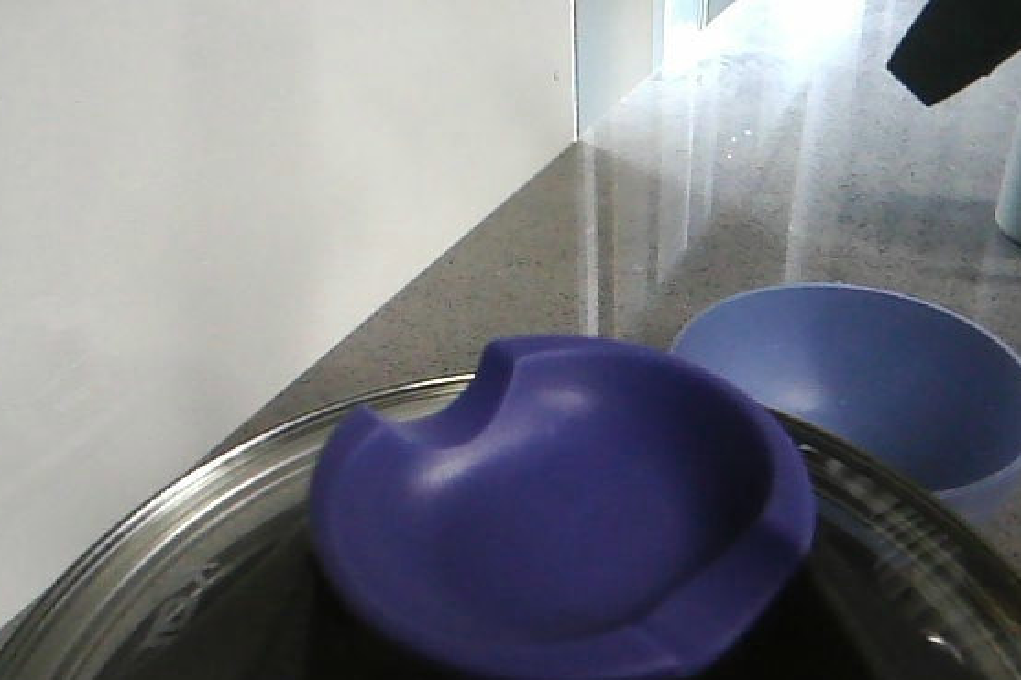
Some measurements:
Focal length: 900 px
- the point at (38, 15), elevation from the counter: 0.21 meters
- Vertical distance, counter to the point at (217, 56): 0.18 meters
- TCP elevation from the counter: 0.20 meters
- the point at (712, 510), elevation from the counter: 0.21 meters
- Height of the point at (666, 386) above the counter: 0.21 meters
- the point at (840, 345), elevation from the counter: 0.04 meters
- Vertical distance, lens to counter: 0.29 meters
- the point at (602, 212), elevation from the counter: 0.00 meters
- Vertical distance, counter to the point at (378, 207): 0.06 meters
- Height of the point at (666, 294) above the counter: 0.00 meters
